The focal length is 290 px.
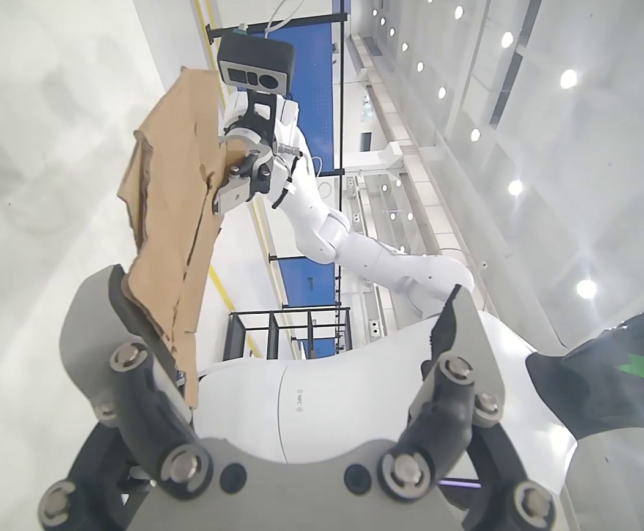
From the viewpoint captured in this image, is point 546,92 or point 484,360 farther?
point 546,92

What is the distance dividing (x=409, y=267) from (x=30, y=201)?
604 millimetres

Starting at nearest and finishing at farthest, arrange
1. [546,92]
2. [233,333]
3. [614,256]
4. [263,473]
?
[263,473]
[233,333]
[614,256]
[546,92]

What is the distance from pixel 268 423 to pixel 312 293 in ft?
13.42

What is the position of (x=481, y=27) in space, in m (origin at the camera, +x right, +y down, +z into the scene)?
(2.481, -3.687, 4.531)

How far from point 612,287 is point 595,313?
392mm

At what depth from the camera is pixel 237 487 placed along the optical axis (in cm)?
5.8

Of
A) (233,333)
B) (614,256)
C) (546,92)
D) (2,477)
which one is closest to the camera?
(2,477)

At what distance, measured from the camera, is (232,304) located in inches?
104.25

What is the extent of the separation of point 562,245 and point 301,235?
15.123 ft

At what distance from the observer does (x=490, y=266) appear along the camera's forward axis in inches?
199.83

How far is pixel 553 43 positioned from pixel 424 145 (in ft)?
9.33

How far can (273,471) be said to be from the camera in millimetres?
59

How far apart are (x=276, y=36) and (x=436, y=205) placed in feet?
14.64

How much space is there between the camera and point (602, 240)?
3468 millimetres

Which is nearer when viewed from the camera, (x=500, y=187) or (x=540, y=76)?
(x=540, y=76)

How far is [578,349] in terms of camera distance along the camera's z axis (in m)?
0.49

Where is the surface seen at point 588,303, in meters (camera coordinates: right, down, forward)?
(3.308, 0.472, 3.690)

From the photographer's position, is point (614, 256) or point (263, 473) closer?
point (263, 473)

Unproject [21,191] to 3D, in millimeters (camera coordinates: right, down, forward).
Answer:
(-283, -70, 242)

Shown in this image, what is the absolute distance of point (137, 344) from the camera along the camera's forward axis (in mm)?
75

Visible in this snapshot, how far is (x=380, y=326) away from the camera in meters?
5.35

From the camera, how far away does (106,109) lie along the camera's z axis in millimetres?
368
